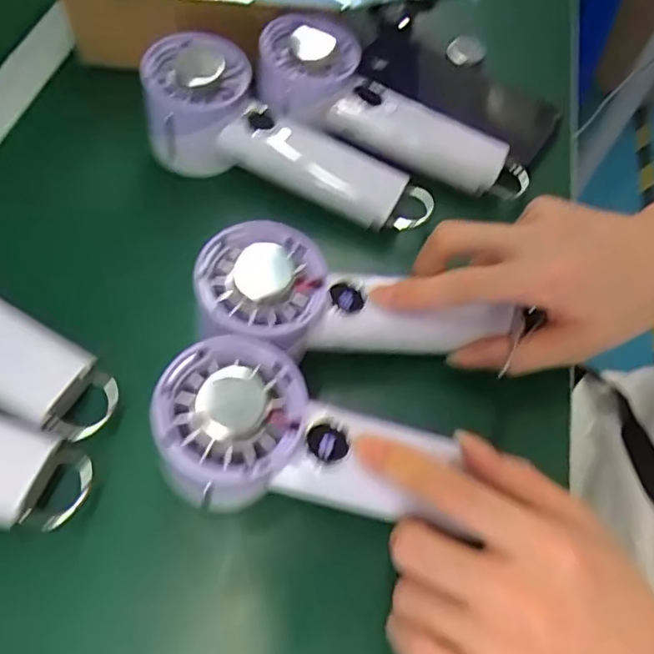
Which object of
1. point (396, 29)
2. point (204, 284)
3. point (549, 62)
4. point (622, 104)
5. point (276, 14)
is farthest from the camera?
point (622, 104)

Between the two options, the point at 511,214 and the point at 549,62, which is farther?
the point at 549,62

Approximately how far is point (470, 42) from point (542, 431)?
35.8 centimetres

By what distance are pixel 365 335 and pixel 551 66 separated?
663 millimetres

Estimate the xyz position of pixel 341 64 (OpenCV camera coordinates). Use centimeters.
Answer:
(1.0, -17.3, 36.9)

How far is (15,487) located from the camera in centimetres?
25.5

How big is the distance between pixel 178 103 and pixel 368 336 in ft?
0.58

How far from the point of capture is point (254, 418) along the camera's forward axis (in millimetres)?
237

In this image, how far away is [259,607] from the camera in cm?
32.4

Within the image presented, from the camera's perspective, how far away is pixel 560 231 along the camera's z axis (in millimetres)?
281

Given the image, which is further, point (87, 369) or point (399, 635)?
point (87, 369)

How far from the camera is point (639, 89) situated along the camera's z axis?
2.783 feet

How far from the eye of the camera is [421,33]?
0.50m

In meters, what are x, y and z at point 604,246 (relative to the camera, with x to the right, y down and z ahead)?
(0.135, -0.039, 0.272)

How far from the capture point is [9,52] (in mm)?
448

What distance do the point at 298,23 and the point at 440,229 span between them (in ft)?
0.61

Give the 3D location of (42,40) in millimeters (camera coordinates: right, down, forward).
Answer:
(-214, -215, 420)

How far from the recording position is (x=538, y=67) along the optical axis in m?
0.74

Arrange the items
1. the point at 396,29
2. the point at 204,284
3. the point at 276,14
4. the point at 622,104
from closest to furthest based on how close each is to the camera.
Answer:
1. the point at 204,284
2. the point at 276,14
3. the point at 396,29
4. the point at 622,104

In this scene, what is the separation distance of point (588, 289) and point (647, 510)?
0.600ft

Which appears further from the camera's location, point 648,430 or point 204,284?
point 648,430

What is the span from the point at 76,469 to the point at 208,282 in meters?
0.11

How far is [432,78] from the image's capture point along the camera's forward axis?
53.1cm
